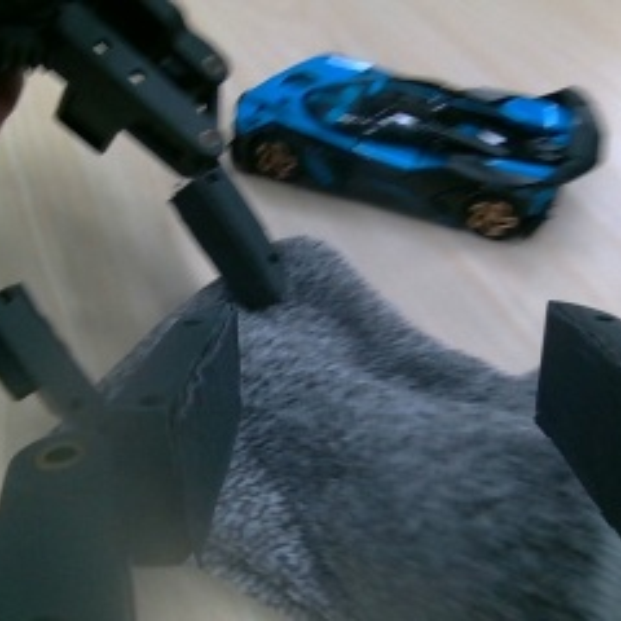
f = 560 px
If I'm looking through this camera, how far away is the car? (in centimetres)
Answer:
21.9
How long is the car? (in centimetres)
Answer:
13.9
